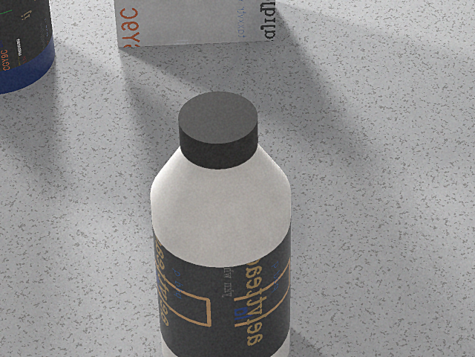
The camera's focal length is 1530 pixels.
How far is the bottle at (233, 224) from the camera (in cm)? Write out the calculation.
True size ≈ 5.4 cm
Endpoints: (152, 224), (290, 224)
Size in the image = 290 - 152 = 138 px
Depth = focal length * true size / size in the image = 1530 * 5.4 / 138 = 59.9 cm
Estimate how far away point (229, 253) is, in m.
0.585
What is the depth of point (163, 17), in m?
0.801
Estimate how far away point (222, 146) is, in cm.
56.4
